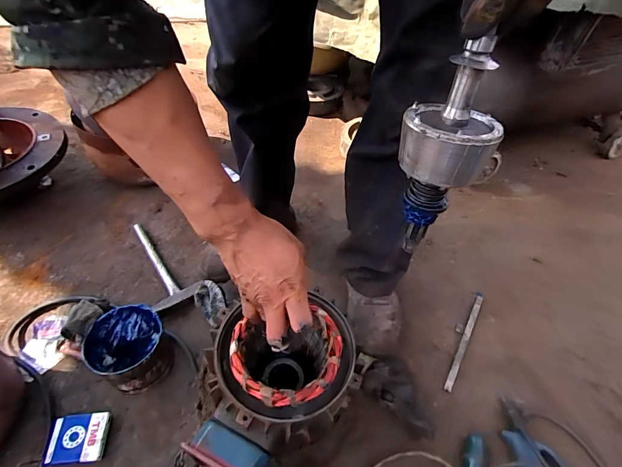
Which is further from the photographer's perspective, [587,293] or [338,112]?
[338,112]

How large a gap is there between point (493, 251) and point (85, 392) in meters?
0.94

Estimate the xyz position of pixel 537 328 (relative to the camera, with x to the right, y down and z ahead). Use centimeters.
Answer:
(48.8, 20.4, 73.3)

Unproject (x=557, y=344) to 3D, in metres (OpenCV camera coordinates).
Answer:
(0.515, 0.231, 0.709)

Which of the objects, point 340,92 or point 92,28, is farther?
point 340,92

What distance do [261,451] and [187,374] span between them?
312 millimetres

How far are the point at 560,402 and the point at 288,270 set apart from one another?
62.7cm

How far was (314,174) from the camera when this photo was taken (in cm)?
107.2

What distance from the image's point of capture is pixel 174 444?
548 millimetres

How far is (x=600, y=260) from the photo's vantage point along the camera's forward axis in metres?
0.88

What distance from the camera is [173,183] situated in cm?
32.2

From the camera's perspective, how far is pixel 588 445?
58.8 centimetres

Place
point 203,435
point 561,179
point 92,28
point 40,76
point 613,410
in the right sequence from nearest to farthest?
point 92,28, point 203,435, point 613,410, point 561,179, point 40,76

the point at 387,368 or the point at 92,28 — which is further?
the point at 387,368

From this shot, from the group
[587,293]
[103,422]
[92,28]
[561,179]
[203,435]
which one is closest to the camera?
[92,28]

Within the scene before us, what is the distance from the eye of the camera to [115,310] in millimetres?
602

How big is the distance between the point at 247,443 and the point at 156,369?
0.29 meters

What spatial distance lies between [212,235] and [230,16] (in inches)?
11.78

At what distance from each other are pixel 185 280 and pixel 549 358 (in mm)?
788

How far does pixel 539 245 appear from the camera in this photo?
0.90 m

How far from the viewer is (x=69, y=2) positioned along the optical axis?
0.749ft

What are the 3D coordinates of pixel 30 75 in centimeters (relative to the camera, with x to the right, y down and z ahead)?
(-101.7, -57.2, 123.2)

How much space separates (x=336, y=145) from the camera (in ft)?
3.82
